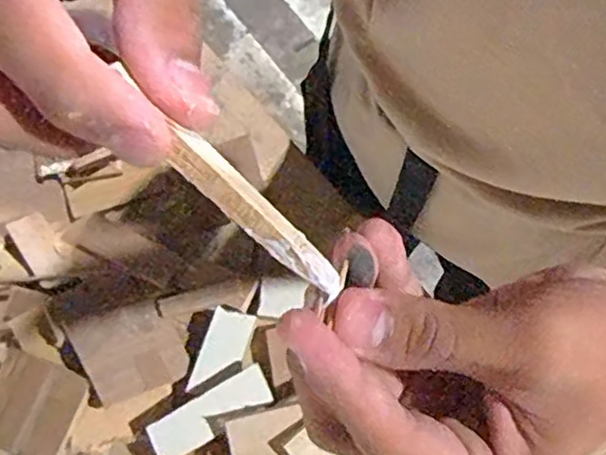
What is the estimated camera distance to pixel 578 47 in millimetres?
264

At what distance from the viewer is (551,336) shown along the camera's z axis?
6.61 inches

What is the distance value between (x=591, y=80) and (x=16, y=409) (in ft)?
1.732

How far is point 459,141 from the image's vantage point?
0.361 metres

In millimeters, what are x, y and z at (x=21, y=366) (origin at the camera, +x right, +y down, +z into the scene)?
(-243, 125, 588)

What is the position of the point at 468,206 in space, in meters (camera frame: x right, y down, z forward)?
(0.114, -0.014, 0.433)

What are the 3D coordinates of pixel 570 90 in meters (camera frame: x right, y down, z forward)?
(0.121, -0.061, 0.285)

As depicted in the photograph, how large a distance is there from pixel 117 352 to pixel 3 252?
148mm

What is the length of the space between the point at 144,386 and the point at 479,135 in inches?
15.07

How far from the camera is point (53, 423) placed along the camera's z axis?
0.568m

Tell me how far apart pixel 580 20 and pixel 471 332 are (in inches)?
5.95

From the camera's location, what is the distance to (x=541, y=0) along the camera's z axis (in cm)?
25.6

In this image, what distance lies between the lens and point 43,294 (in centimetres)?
62.5

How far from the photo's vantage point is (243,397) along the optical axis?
0.555 meters

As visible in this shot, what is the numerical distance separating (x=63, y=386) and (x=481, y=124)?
429 millimetres

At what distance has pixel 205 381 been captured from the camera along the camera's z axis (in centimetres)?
57.7

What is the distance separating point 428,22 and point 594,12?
3.60 inches

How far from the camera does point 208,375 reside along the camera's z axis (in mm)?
579
